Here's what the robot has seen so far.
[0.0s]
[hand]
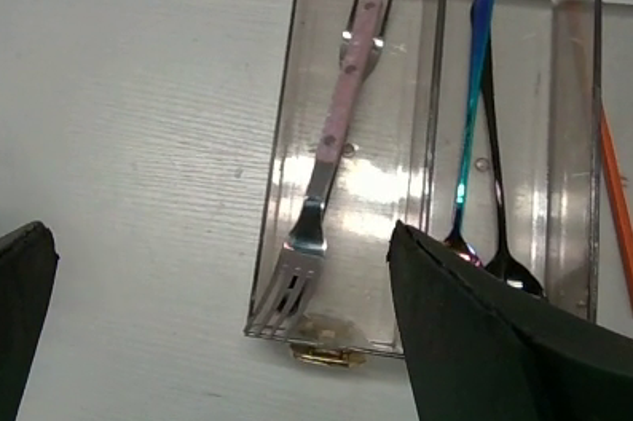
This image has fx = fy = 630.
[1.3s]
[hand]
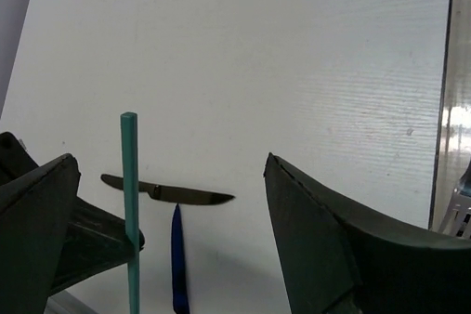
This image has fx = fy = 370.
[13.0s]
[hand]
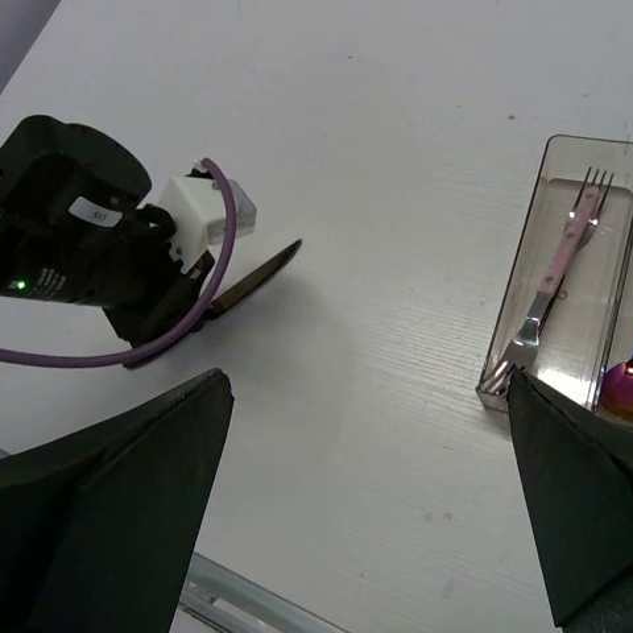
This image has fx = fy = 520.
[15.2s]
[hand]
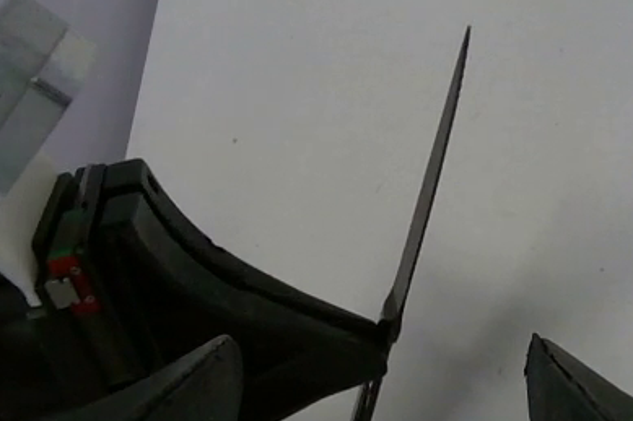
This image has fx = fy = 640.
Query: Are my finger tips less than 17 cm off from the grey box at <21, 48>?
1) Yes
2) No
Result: 1
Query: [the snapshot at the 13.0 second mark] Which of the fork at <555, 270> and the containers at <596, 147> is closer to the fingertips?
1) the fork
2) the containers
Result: 1
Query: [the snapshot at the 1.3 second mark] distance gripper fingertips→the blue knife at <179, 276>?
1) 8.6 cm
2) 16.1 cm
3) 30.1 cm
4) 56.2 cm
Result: 3
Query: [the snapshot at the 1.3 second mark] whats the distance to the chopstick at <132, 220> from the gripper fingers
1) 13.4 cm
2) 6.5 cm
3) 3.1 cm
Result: 2
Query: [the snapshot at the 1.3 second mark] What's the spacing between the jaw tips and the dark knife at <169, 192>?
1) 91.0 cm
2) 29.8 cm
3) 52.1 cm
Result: 2
